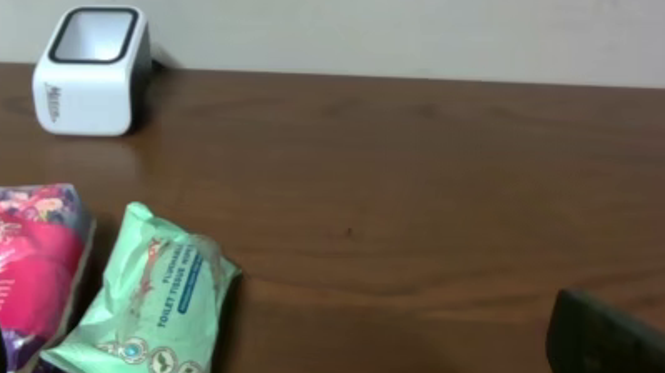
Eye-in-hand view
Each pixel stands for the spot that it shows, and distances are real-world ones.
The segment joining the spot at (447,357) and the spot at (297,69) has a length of 14.8 inches.
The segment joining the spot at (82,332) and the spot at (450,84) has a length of 17.7 inches.
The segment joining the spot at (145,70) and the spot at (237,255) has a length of 10.3 inches.
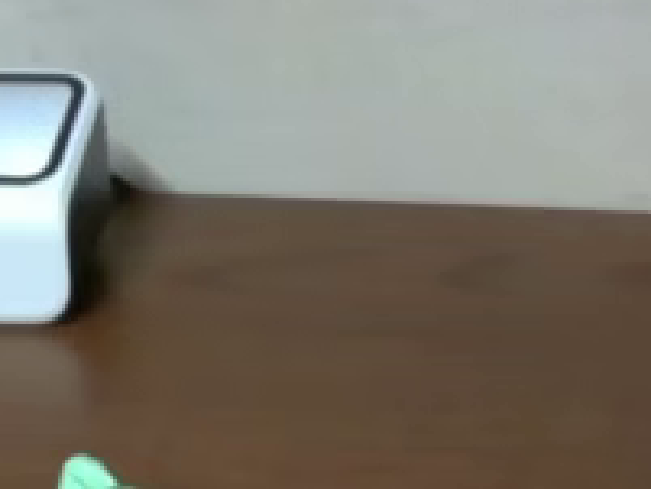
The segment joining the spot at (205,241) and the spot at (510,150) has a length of 6.8 inches.
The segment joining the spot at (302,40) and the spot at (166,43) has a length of 2.9 inches.
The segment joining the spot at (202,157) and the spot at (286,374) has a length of 7.9 inches.
